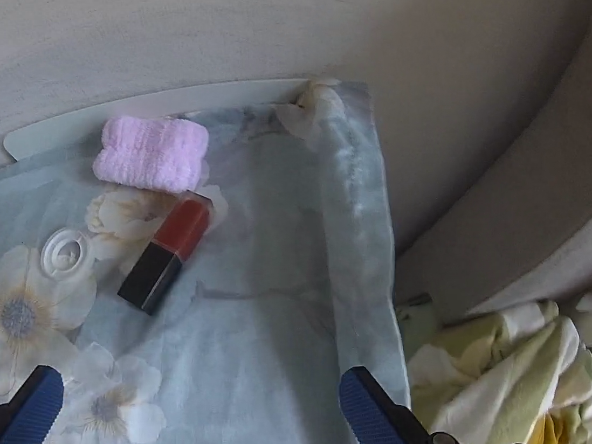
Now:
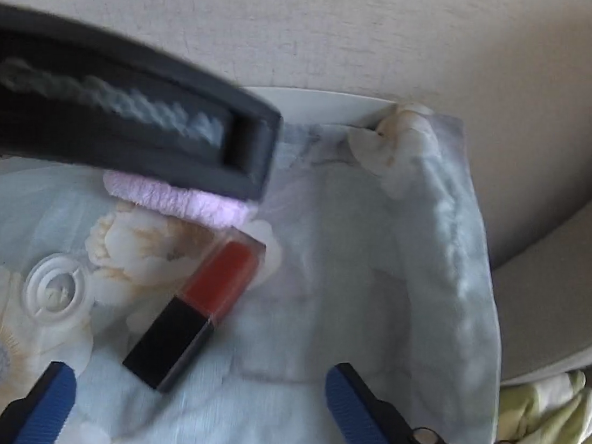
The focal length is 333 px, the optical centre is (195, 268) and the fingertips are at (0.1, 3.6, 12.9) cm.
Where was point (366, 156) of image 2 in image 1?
[293, 125]
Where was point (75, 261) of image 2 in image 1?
[78, 231]
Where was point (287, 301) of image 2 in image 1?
[234, 238]
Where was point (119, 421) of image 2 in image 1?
[118, 342]
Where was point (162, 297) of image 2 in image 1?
[142, 246]
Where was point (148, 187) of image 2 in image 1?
[125, 170]
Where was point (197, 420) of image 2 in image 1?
[176, 331]
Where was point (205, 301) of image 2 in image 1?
[172, 244]
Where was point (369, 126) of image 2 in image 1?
[291, 101]
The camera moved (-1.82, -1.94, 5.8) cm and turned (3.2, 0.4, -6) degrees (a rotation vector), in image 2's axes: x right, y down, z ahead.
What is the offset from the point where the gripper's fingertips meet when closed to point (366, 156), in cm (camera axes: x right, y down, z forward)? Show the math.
Match in image 1: (293, 125)
Lens distortion: too large to triangulate
Depth by eye ≈ 15.0 cm
Right of the camera ≈ 8.9 cm
Down from the camera ≈ -5.8 cm
Offset = (right, down, depth) − fingertips = (8.9, -5.8, 15.0) − (0.1, 3.6, 12.9) = (8.8, -9.4, 2.1) cm
Between the fingers? no
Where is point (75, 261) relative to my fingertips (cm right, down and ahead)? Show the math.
Match in image 1: (78, 231)
Lens distortion: too large to triangulate
Depth by eye ≈ 17.4 cm
Right of the camera ≈ -6.6 cm
Down from the camera ≈ -0.4 cm
Offset = (right, down, depth) − fingertips = (-6.6, -0.4, 17.4) − (0.1, 3.6, 12.9) = (-6.7, -4.0, 4.5) cm
Between the fingers? no
